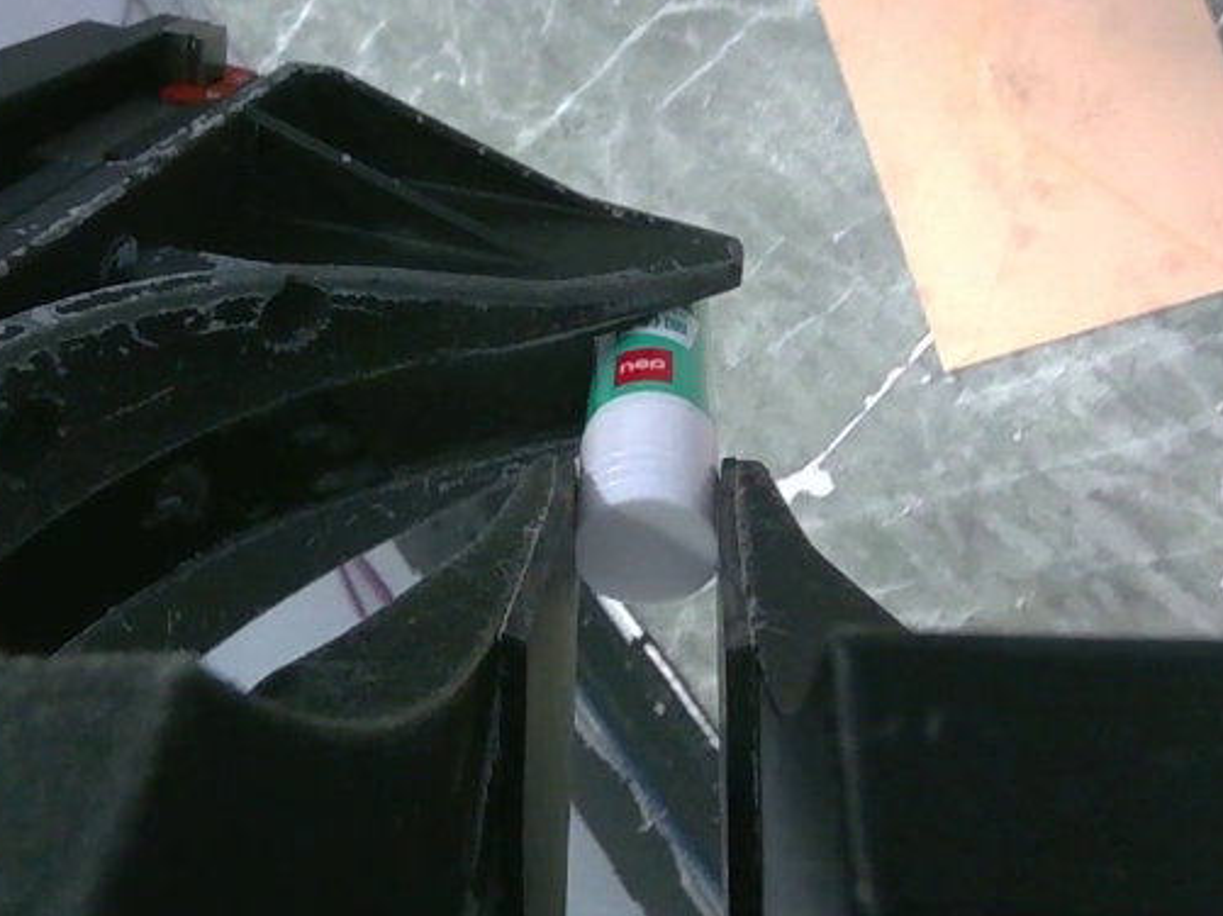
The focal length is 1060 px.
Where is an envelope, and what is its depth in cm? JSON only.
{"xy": [1075, 181], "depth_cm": 31.6}
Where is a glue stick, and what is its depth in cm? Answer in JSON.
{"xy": [651, 447], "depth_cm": 13.8}
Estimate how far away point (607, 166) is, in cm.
44.3
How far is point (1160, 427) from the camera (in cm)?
31.7
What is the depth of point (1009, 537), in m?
0.357
